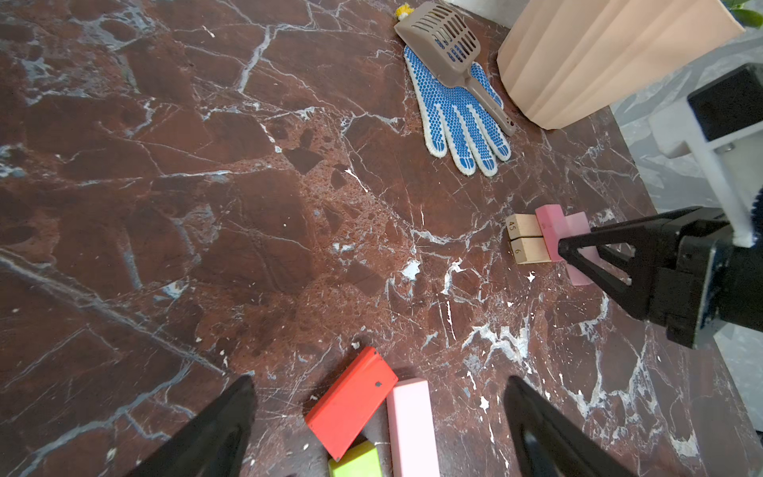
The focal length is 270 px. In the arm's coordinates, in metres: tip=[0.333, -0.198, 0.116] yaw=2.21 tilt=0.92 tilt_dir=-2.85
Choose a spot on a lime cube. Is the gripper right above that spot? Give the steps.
Lime cube: at (357, 462)
Spot straight below the gripper: (314, 372)
Offset right in the image ≈ 0.027 m
Offset up in the image ≈ -0.047 m
Image right, in the arm's axes = (cos(yaw), sin(yaw)) = (cos(2.21), sin(2.21)) = (-0.597, 0.803)
Image up, in the arm's axes = (-sin(yaw), cos(yaw)) = (-0.803, -0.597)
Move = offset right · image right + offset up · image up = 0.027 · (-0.597, 0.803) + (-0.047) · (-0.803, -0.597) = (0.022, 0.050) m
New position = tip + move = (0.333, -0.198) + (0.022, 0.050) = (0.355, -0.148) m
Distance to move = √(0.022² + 0.050²) = 0.055 m
Lined up (within 0.02 m)? 0.055 ≥ 0.02, so no
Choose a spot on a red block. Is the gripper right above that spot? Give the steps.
Red block: at (353, 406)
Spot straight below the gripper: (314, 372)
Offset right in the image ≈ 0.023 m
Offset up in the image ≈ -0.019 m
Image right, in the arm's axes = (cos(yaw), sin(yaw)) = (cos(2.21), sin(2.21)) = (-0.597, 0.803)
Image up, in the arm's axes = (-sin(yaw), cos(yaw)) = (-0.803, -0.597)
Move = offset right · image right + offset up · image up = 0.023 · (-0.597, 0.803) + (-0.019) · (-0.803, -0.597) = (0.002, 0.030) m
New position = tip + move = (0.333, -0.198) + (0.002, 0.030) = (0.335, -0.168) m
Distance to move = √(0.002² + 0.030²) = 0.030 m
Lined up (within 0.02 m)? 0.030 ≥ 0.02, so no
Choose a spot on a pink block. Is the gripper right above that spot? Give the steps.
Pink block: at (410, 425)
Spot straight below the gripper: (314, 372)
Offset right in the image ≈ 0.066 m
Offset up in the image ≈ -0.033 m
Image right, in the arm's axes = (cos(yaw), sin(yaw)) = (cos(2.21), sin(2.21)) = (-0.597, 0.803)
Image up, in the arm's axes = (-sin(yaw), cos(yaw)) = (-0.803, -0.597)
Move = offset right · image right + offset up · image up = 0.066 · (-0.597, 0.803) + (-0.033) · (-0.803, -0.597) = (-0.013, 0.073) m
New position = tip + move = (0.333, -0.198) + (-0.013, 0.073) = (0.320, -0.125) m
Distance to move = √((-0.013)² + 0.073²) = 0.074 m
Lined up (within 0.02 m)? 0.074 ≥ 0.02, so no
